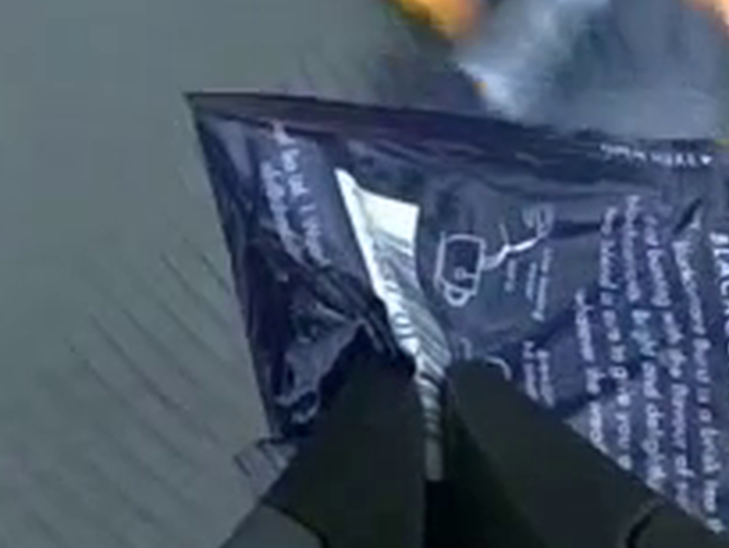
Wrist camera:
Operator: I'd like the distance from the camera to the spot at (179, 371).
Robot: 18.6cm
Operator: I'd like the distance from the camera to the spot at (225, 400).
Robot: 18.9cm
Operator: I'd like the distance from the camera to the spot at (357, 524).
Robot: 7.3cm
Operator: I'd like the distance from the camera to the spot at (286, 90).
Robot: 20.7cm
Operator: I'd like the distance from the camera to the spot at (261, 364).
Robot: 11.8cm
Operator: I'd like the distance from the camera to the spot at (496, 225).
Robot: 11.7cm
